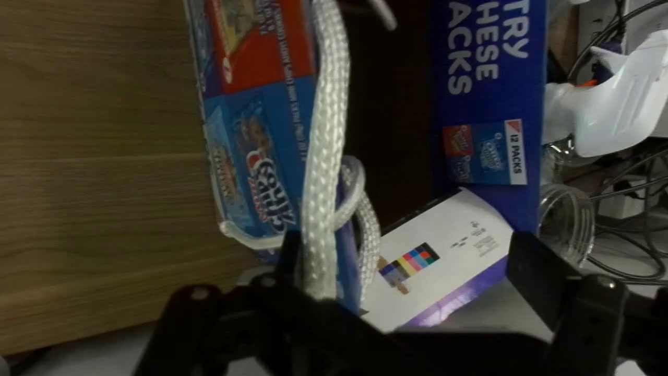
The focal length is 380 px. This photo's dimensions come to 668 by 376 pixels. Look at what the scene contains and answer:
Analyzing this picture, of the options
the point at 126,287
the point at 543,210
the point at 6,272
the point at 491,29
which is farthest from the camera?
the point at 543,210

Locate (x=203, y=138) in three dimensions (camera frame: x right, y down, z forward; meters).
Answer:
(-0.126, -0.050, 0.366)

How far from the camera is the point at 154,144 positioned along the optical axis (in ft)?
1.138

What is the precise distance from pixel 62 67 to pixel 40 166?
0.266ft

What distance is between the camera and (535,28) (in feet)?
0.754

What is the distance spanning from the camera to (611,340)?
84mm

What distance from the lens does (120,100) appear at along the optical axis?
327 millimetres

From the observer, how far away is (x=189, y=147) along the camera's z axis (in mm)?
362

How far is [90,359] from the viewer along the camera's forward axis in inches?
14.11

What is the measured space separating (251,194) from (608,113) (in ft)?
0.830

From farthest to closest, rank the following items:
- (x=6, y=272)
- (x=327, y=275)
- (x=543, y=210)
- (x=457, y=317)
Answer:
(x=457, y=317), (x=543, y=210), (x=6, y=272), (x=327, y=275)

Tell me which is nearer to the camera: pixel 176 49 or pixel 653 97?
pixel 653 97

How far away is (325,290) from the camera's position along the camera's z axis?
0.148 m

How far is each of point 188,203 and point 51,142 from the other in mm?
118

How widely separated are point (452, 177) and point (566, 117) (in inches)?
3.77

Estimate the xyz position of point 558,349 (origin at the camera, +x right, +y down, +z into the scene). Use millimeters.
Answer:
(46, 33, 79)

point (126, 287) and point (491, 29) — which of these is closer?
point (491, 29)

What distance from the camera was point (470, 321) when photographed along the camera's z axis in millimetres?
446

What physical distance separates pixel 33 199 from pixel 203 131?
0.478ft

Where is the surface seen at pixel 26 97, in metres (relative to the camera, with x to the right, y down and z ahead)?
(-0.240, -0.072, 0.297)

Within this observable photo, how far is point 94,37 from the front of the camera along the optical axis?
310 millimetres

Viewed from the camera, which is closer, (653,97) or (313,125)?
(313,125)

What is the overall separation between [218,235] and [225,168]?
141 millimetres
